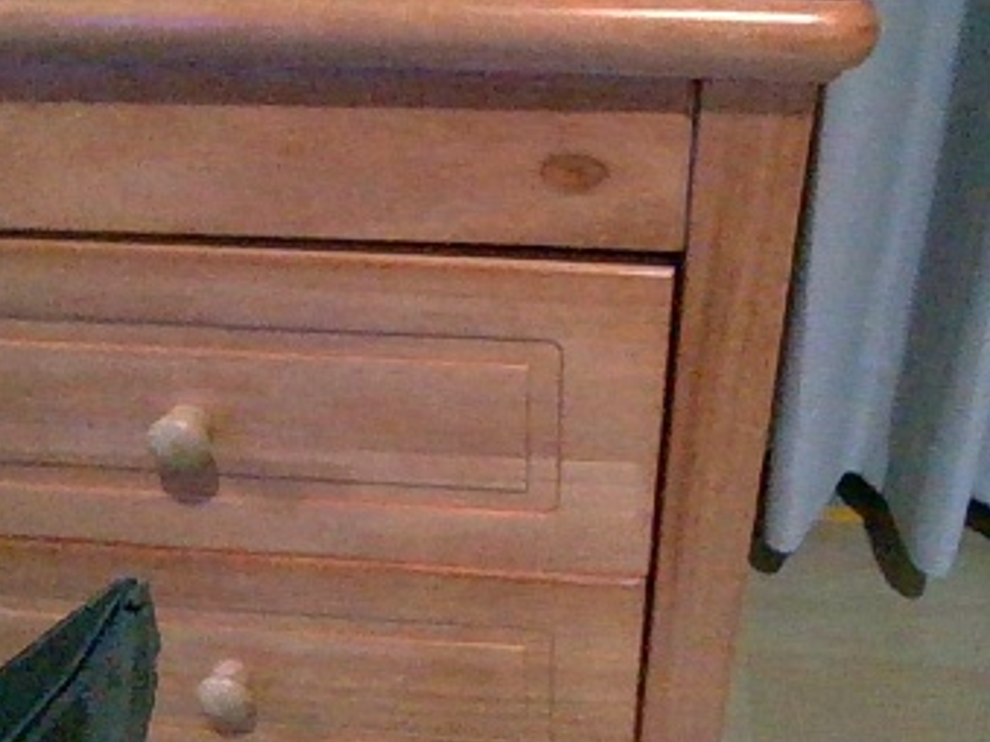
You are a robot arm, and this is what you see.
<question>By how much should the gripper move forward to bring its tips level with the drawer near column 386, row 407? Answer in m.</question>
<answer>0.31</answer>
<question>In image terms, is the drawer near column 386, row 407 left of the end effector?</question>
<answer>Yes</answer>
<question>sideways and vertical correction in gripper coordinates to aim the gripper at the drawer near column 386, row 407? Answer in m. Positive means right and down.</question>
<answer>-0.06, 0.17</answer>
